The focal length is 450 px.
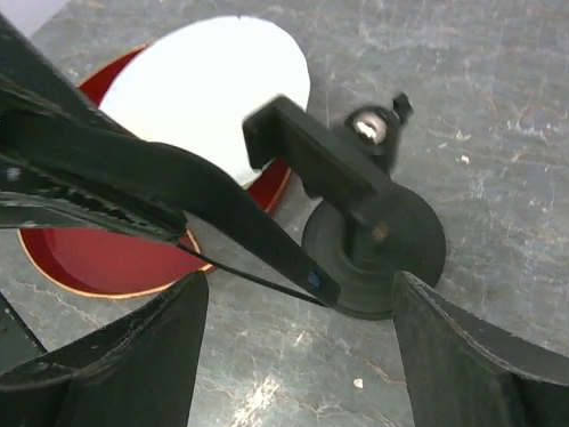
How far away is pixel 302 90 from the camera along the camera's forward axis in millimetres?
371

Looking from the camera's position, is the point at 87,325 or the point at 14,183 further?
the point at 87,325

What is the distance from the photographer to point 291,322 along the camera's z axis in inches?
13.84

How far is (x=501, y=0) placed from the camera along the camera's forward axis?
439 mm

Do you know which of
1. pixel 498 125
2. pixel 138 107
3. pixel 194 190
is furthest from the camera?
pixel 138 107

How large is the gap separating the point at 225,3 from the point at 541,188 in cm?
42.3

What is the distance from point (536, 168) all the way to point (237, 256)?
0.26m

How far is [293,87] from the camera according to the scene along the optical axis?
37.9cm

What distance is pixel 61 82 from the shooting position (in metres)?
0.12

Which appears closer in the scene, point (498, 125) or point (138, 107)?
point (498, 125)

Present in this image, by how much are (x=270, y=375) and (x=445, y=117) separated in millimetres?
268

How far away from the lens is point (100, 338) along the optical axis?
0.09 m

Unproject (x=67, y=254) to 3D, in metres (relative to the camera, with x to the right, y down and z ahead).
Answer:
(-0.210, 0.039, 0.441)

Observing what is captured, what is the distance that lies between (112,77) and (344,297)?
37.7cm

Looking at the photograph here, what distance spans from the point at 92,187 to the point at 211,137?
0.31m

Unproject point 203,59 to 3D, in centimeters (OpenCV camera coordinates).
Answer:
(-7.9, -15.1, 44.5)

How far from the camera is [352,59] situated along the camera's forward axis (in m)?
0.46

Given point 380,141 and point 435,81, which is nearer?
point 380,141

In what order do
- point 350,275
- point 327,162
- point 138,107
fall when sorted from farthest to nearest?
1. point 138,107
2. point 350,275
3. point 327,162

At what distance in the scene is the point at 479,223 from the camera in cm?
34.4

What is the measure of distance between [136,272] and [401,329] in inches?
12.68

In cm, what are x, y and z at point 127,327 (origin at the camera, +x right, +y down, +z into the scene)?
(-3.4, 2.5, 9.8)

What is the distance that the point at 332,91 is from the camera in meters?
0.45
